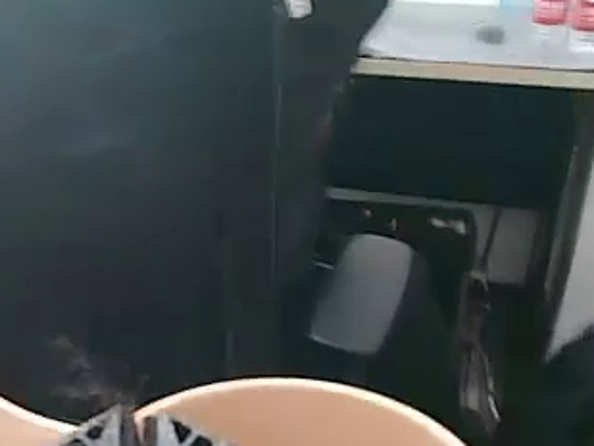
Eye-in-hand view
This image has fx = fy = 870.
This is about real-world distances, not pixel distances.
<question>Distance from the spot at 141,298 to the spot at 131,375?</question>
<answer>6.9 centimeters</answer>
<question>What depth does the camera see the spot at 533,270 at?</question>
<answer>157.1 centimeters</answer>
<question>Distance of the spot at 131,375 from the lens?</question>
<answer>65.1 centimeters</answer>
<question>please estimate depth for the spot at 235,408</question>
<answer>21.0 centimeters</answer>
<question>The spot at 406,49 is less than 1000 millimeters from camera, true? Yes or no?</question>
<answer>no</answer>
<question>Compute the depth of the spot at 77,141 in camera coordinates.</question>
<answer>57.4 centimeters</answer>
